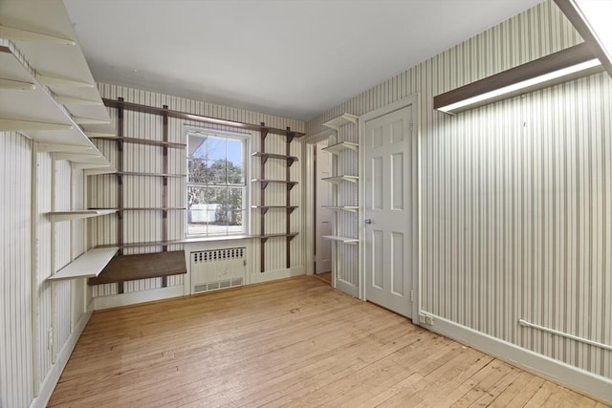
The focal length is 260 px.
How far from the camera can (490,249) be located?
7.25ft

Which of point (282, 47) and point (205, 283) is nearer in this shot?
point (282, 47)

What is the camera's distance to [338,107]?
3.99 meters

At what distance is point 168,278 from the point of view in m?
3.52

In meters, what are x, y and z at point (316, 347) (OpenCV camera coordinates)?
(0.09, 1.30, 2.31)

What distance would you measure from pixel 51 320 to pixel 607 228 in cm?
386

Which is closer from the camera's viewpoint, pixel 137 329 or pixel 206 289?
pixel 137 329

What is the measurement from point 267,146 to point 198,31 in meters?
2.19

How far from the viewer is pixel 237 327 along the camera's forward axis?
270 cm

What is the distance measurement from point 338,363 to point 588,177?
2.25m

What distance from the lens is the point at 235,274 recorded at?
13.1ft

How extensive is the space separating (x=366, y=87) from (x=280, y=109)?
1.43 meters

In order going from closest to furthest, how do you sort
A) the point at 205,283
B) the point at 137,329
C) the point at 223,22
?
the point at 223,22, the point at 137,329, the point at 205,283

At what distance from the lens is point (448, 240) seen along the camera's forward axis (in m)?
2.52

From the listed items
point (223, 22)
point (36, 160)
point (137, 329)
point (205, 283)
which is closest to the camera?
point (36, 160)

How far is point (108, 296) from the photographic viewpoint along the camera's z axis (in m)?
3.16

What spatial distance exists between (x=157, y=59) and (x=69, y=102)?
3.99 ft

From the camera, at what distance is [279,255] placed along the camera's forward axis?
446cm

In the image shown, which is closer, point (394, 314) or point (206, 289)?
point (394, 314)

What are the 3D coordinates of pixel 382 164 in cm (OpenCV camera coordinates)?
(96, -49, 319)

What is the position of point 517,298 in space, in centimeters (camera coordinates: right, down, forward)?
(169, 76, 204)

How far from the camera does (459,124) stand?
94.8 inches

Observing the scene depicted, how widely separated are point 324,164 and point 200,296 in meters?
3.07
